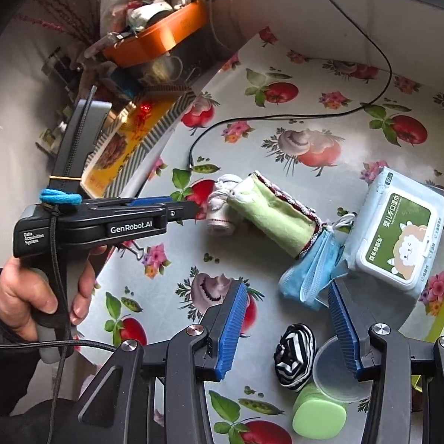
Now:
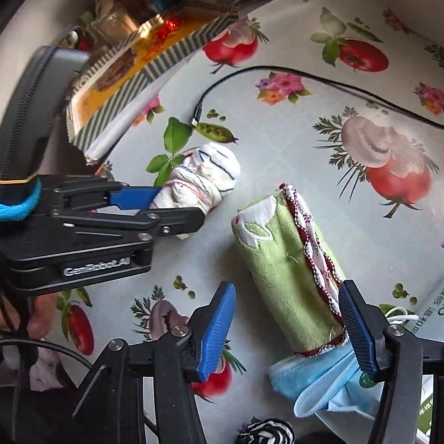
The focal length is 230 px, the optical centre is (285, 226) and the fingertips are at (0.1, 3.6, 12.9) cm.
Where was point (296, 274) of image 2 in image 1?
[277, 207]
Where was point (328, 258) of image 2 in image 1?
[291, 195]
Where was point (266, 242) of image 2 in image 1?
[255, 197]
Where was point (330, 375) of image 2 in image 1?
[313, 264]
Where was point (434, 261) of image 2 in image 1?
[357, 187]
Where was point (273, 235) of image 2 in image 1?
[257, 193]
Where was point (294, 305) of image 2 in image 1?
[283, 223]
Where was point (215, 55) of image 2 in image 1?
[190, 123]
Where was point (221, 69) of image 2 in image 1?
[196, 131]
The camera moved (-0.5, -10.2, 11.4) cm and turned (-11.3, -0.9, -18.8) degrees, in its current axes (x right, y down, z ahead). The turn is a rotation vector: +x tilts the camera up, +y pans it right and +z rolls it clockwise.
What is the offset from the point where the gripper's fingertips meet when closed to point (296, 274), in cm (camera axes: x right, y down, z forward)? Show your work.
Same point in image 1: (277, 207)
Lens distortion: small
Without the rotation = (277, 207) rotated by (11.3, 0.9, 18.8) degrees = (295, 160)
Disparity in y = 160 − 274 = -114 px
Pixels from centre = 160 − 226 = -66 px
Depth = (focal length × move down − pixels from centre × move ahead) / disparity = (230 × (-10.2) − (-66) × 11.4) / (-114) = (-2346 − (-752.4)) / (-114) = -1593.6 / (-114) = 14.0 cm
Right of the camera = (x − centre x) × depth / focal length = (296 − 285) × 14.0 / 230 = 0.7 cm
Down from the camera = (y − centre y) × depth / focal length = (274 − 226) × 14.0 / 230 = 2.9 cm
From the fingertips = (right, down, depth) − fingertips = (0.7, 2.9, 14.0) − (0.1, 3.6, 12.9) = (0.6, -0.7, 1.1) cm
Would the fingertips close on that exact spot? maybe
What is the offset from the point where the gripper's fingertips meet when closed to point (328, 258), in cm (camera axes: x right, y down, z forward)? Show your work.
Same point in image 1: (291, 195)
Lens distortion: small
Without the rotation = (291, 195) rotated by (11.3, 0.9, 18.8) degrees = (313, 152)
Disparity in y = 152 − 258 = -106 px
Pixels from centre = 152 − 226 = -74 px
Depth = (focal length × move down − pixels from centre × move ahead) / disparity = (230 × (-10.2) − (-74) × 11.4) / (-106) = (-2346 − (-843.6)) / (-106) = -1502.4 / (-106) = 14.2 cm
Right of the camera = (x − centre x) × depth / focal length = (328 − 285) × 14.2 / 230 = 2.7 cm
Down from the camera = (y − centre y) × depth / focal length = (258 − 226) × 14.2 / 230 = 2.0 cm
From the fingertips = (right, down, depth) − fingertips = (2.7, 2.0, 14.2) − (0.1, 3.6, 12.9) = (2.6, -1.6, 1.3) cm
Would the fingertips close on that exact spot? no
